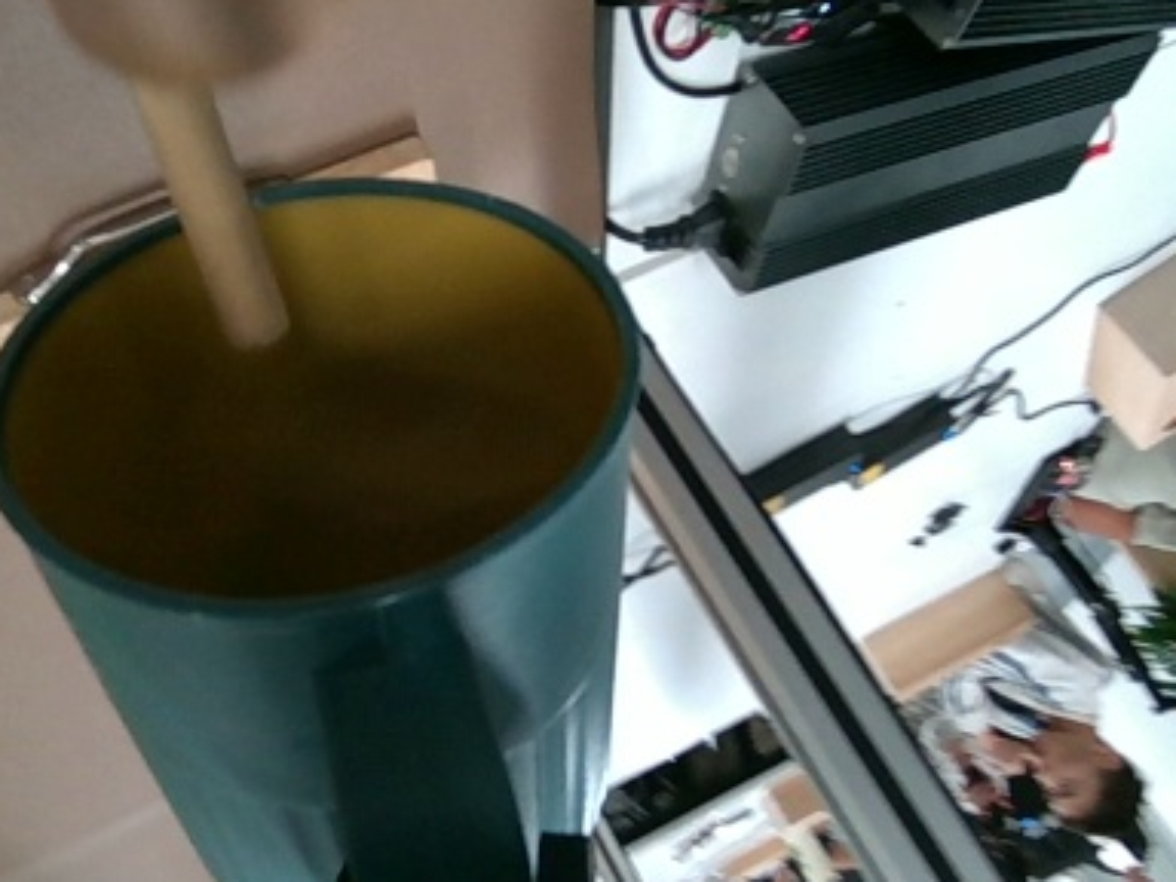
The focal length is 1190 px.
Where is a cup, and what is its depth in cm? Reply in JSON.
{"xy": [326, 552], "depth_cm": 19.4}
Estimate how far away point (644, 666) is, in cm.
132.3
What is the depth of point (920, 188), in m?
0.652
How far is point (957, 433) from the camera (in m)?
1.153
